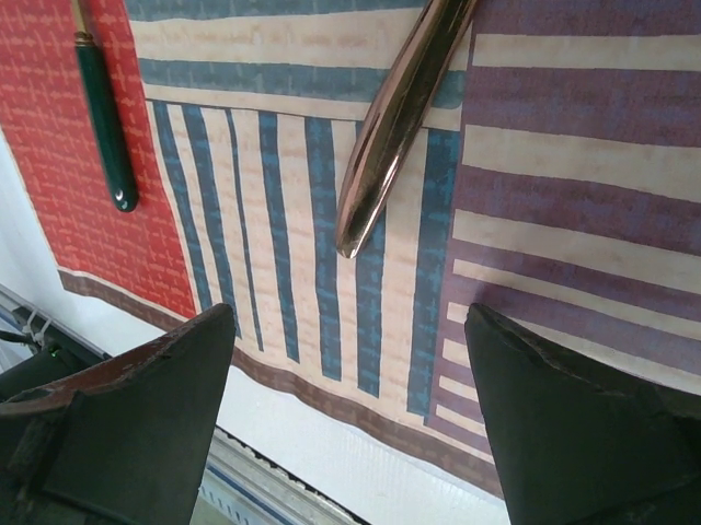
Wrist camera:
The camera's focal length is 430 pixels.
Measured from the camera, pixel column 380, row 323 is 18.1 cm away.
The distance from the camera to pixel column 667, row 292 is 11.7 cm.
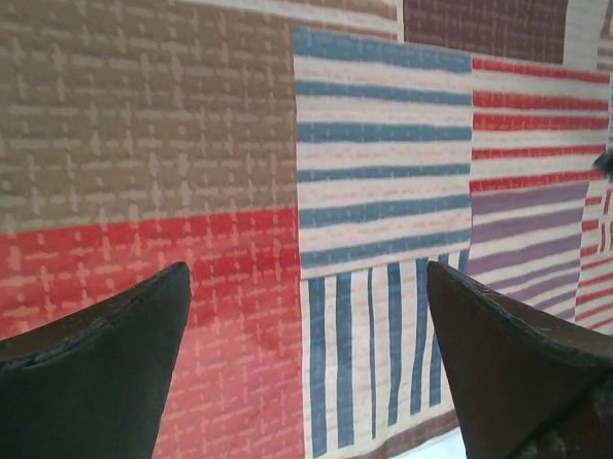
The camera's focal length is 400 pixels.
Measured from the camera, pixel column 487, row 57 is 30.3 cm away.
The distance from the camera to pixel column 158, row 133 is 20.1 cm.
